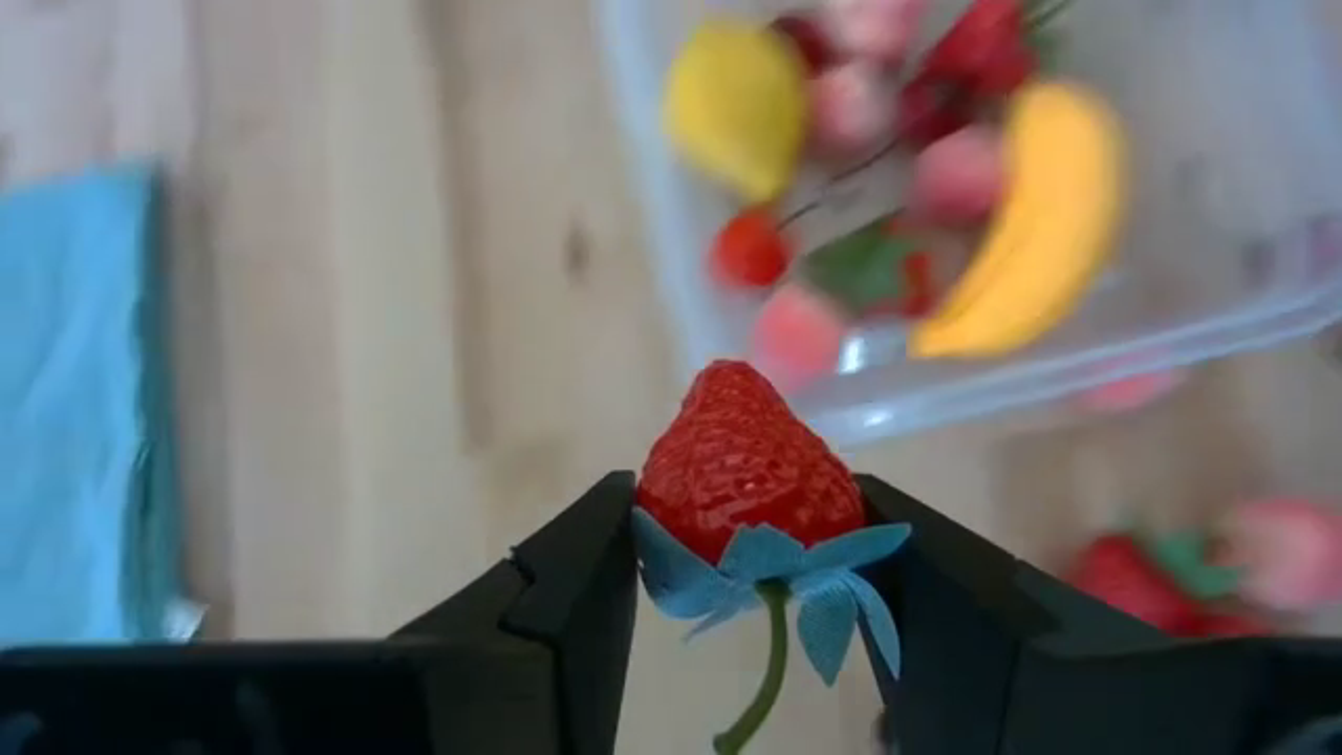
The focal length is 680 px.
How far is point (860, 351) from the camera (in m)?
0.230
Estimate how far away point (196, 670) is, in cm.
3.4
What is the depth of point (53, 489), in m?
0.266
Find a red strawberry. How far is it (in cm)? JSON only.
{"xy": [747, 466], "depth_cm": 9.1}
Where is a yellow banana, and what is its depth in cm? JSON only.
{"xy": [1041, 210], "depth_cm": 22.0}
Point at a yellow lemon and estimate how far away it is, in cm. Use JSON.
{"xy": [739, 103], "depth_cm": 22.5}
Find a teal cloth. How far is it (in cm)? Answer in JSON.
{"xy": [76, 399], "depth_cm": 27.1}
